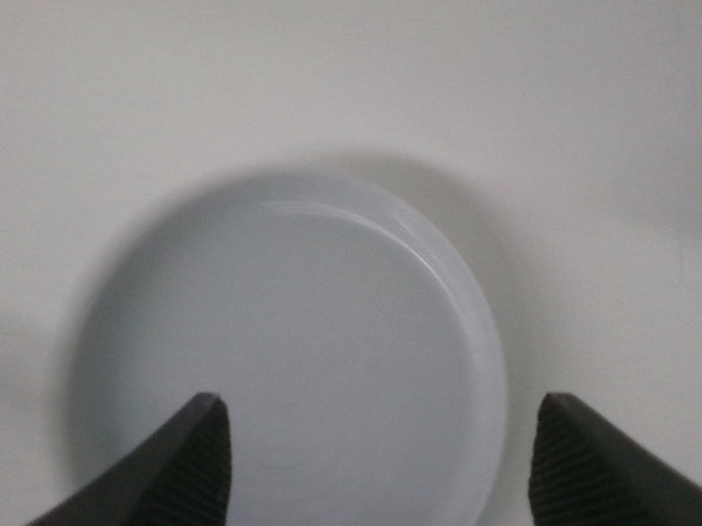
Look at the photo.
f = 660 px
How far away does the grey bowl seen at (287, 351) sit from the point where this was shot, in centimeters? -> ~26.4 cm
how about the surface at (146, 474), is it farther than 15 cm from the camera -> nope
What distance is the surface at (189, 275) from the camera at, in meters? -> ~0.288 m
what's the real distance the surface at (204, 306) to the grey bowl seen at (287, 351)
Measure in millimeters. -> ~44 mm
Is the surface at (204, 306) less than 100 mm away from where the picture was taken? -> nope
